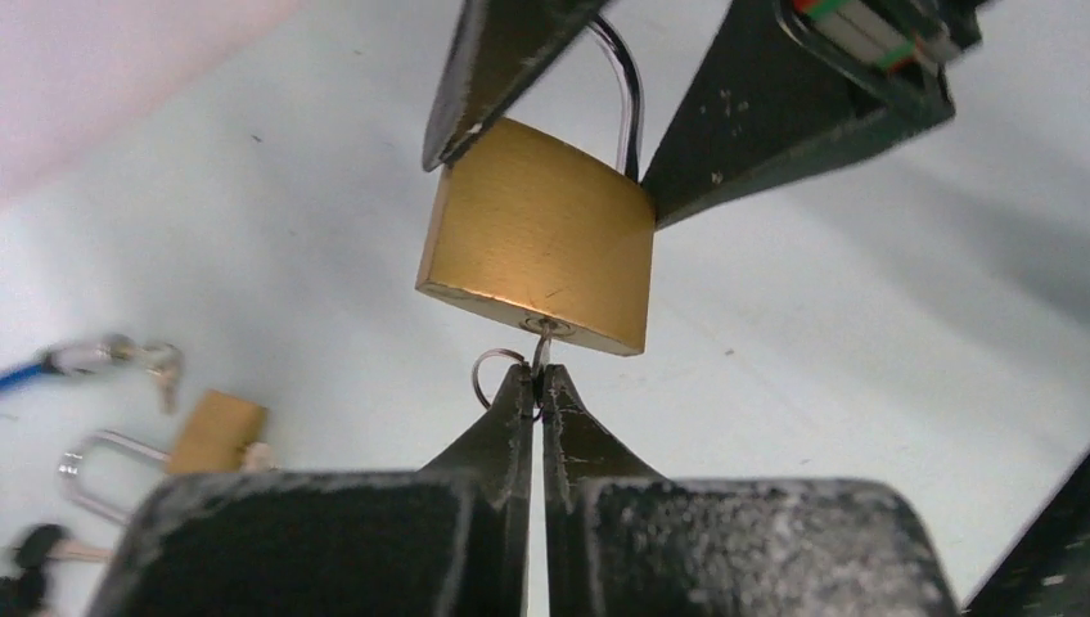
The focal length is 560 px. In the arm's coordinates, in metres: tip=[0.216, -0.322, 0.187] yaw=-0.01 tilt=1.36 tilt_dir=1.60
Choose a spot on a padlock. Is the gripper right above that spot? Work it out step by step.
Padlock: at (535, 260)
Spot straight below the gripper: (602, 492)
Offset right in the image ~ 0.003 m
Offset up in the image ~ 0.023 m
Image right, in the arm's axes = (cos(yaw), sin(yaw)) = (cos(-0.01), sin(-0.01)) = (1.000, -0.010)
Image up, in the arm's axes = (-sin(yaw), cos(yaw)) = (0.010, 1.000)
Move = offset right * image right + offset up * image up = 0.003 * (1.000, -0.010) + 0.023 * (0.010, 1.000) = (0.003, 0.023) m
Goal = tip + move = (0.216, -0.322) + (0.003, 0.023) = (0.219, -0.299) m
Length of the move = sqrt(0.003**2 + 0.023**2) = 0.023 m
Lined up (within 0.02 m)? 0.023 >= 0.02, so no
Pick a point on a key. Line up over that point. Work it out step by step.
Key: at (46, 545)
Spot straight below the gripper: (602, 492)
Offset right in the image ~ -0.345 m
Offset up in the image ~ -0.022 m
Image right, in the arm's axes = (cos(yaw), sin(yaw)) = (cos(-0.01), sin(-0.01)) = (1.000, -0.010)
Image up, in the arm's axes = (-sin(yaw), cos(yaw)) = (0.010, 1.000)
Move = offset right * image right + offset up * image up = -0.345 * (1.000, -0.010) + (-0.022) * (0.010, 1.000) = (-0.345, -0.019) m
Goal = tip + move = (0.216, -0.322) + (-0.345, -0.019) = (-0.129, -0.341) m
Length of the move = sqrt((-0.345)**2 + (-0.019)**2) = 0.346 m
Already lined up (within 0.02 m)? 0.346 >= 0.02, so no
